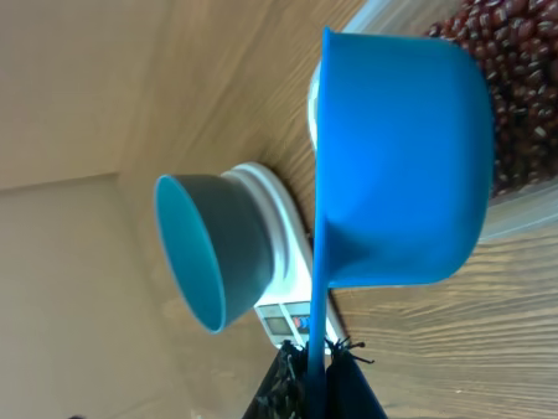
I want to know the distance between the gripper fingertips and the small blue plastic scoop. (in centimetres) Roughly is fine.
6 cm

